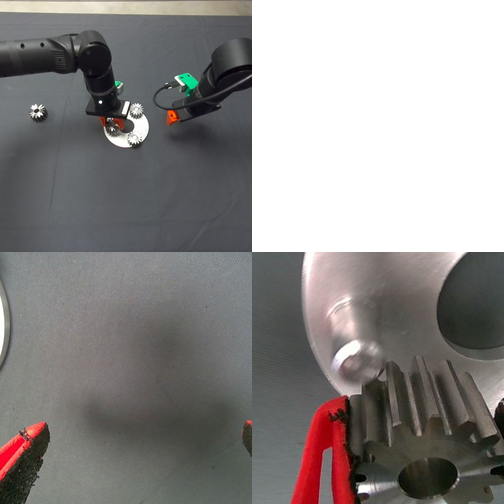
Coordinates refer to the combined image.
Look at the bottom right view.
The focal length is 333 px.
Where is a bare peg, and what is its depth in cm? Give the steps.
Location: (354, 360)
Edge pixels: (354, 300), (359, 383)
Apparent size = √((359 − 354)² + (383 − 300)²) = 83 px
Actual size ≈ 2.7 cm
Depth = focal length × actual size / apparent size = 333 × 2.7 / 83 = 10.8 cm
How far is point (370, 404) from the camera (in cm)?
8.4
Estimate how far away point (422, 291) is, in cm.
11.2
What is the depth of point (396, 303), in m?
0.112
